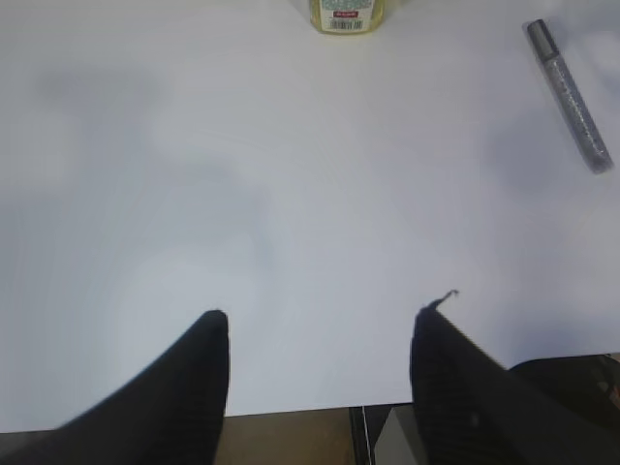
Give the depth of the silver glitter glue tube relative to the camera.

38 cm.

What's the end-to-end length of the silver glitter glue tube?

13 cm.

